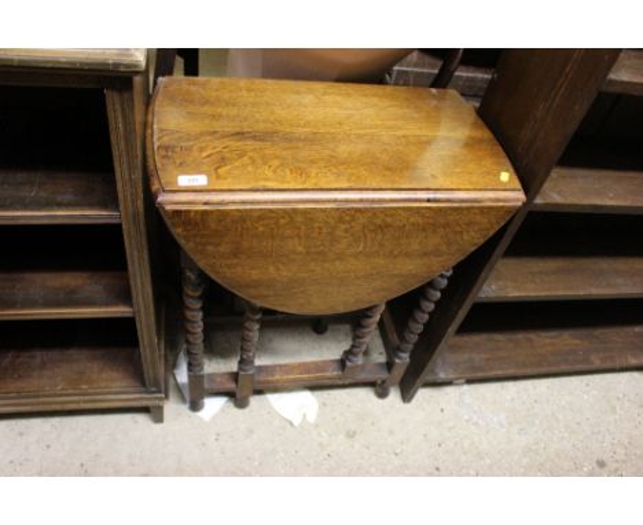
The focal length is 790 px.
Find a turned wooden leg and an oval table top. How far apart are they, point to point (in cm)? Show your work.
Turned wooden leg: pixel (194, 329), depth ≈ 198.3 cm
Oval table top: pixel (323, 187), depth ≈ 160.7 cm
Difference across the image ≈ 45.5 cm
Depth difference = 198.3 - 160.7 = 37.6 cm
Straight-line distance = √(difference across the image² + depth difference²) = √(45.5² + 37.6²) = 59.0 cm
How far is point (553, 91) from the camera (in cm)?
165.4
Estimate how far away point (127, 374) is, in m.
2.135
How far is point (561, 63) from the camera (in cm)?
162.3
